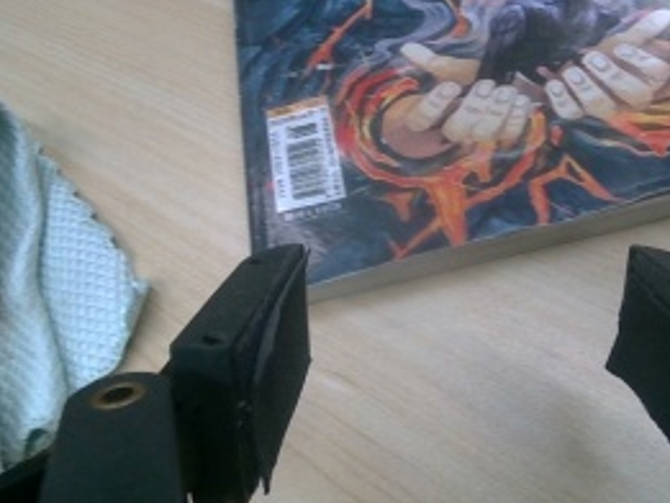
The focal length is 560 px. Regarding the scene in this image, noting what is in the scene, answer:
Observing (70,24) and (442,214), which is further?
(70,24)

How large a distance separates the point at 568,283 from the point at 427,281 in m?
0.038

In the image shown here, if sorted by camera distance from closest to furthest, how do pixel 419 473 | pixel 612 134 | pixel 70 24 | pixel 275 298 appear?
pixel 275 298 < pixel 419 473 < pixel 612 134 < pixel 70 24

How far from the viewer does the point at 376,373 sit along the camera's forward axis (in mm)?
142

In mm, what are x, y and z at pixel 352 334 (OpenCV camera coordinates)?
(5, 22, 149)

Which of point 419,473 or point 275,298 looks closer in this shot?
point 275,298

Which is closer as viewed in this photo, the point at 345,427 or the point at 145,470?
the point at 145,470

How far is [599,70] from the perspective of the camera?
6.36 inches

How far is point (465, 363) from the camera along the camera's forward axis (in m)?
0.138

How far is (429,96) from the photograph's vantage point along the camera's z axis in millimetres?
168

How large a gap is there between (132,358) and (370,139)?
0.089 metres

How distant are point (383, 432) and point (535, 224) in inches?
2.56

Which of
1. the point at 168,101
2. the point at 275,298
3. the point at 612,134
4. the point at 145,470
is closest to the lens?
the point at 145,470

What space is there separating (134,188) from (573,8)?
0.154 meters

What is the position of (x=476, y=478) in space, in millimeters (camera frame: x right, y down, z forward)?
(33, 52, 125)

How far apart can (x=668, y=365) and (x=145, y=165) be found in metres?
0.165

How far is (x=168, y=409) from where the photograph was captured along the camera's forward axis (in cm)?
6.5

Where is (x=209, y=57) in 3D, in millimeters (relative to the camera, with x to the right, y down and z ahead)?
(-44, -70, 208)

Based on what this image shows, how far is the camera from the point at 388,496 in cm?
12.8

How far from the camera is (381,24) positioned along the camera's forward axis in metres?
0.186

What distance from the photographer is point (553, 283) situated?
14.2 cm

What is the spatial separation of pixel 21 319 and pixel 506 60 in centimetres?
16.3

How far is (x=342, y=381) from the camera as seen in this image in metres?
0.143
